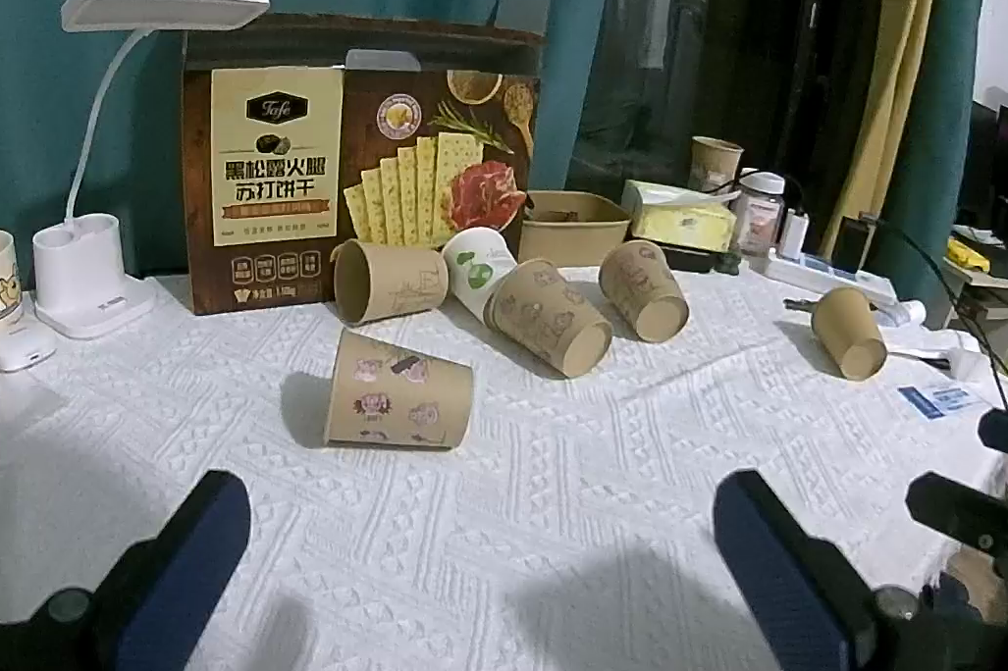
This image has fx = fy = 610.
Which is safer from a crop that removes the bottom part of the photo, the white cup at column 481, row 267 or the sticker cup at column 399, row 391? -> the white cup
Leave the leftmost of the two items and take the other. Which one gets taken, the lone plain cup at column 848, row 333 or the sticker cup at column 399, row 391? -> the lone plain cup
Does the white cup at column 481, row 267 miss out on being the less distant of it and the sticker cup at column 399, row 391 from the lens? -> yes
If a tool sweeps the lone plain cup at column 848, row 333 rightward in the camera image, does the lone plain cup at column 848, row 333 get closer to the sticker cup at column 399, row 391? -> no
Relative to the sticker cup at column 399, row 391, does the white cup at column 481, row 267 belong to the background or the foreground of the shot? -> the background
